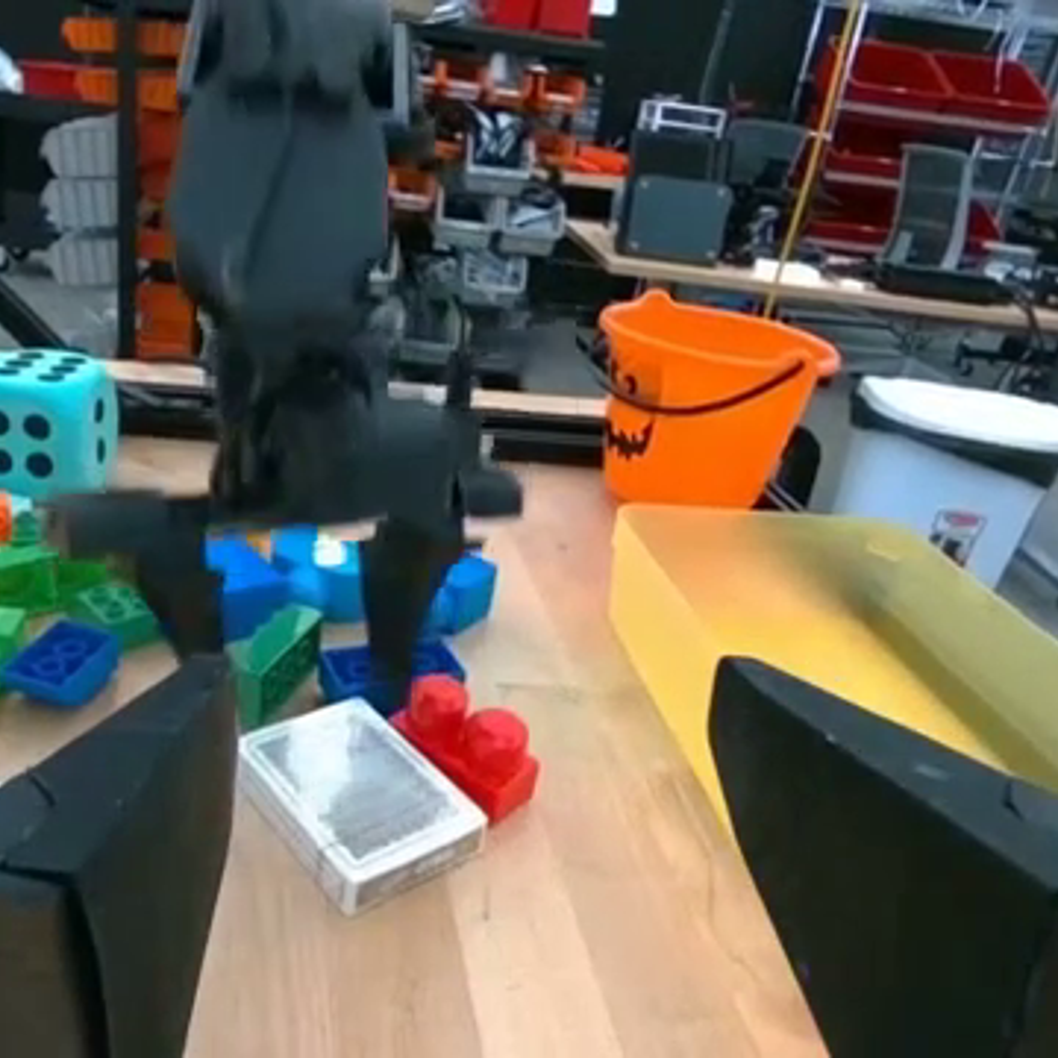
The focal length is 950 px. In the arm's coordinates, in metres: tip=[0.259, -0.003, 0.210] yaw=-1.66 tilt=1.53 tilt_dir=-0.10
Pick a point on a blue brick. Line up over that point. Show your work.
Blue brick: pixel (66, 665)
Going straight down, the gripper lands: below the image
Error right in the image ≈ -0.140 m
Error up in the image ≈ 0.271 m
Image right, in the arm's axes = (cos(yaw), sin(yaw)) = (cos(-1.66), sin(-1.66)) = (-0.089, -0.996)
Image up, in the arm's axes = (-sin(yaw), cos(yaw)) = (0.996, -0.089)
Move = error right · image right + error up · image up = -0.140 · (-0.089, -0.996) + 0.271 · (0.996, -0.089) = (0.282, 0.115) m
New position = tip + move = (0.259, -0.003) + (0.282, 0.115) = (0.541, 0.112) m
Length of the move = √(0.282² + 0.115²) = 0.305 m
Lined up before the move (within 0.02 m)? 0.305 ≥ 0.02, so no
